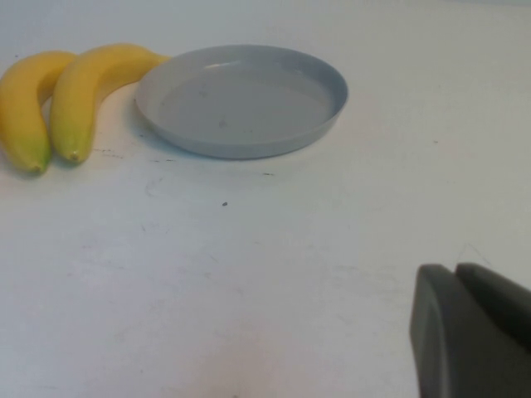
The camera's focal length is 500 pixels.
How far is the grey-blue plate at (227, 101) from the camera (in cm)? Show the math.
Actual size ≈ 18.5 cm
Edge pixels: (137, 107), (347, 96)
Size in pixels = √((347 − 137)² + (107 − 96)²) = 210 px
Distance from the camera = focal length × actual size ÷ size in pixels = 500 × 18.5 ÷ 210 = 44.0 cm
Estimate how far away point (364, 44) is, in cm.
58.2
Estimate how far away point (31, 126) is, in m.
0.38
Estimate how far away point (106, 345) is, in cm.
27.2
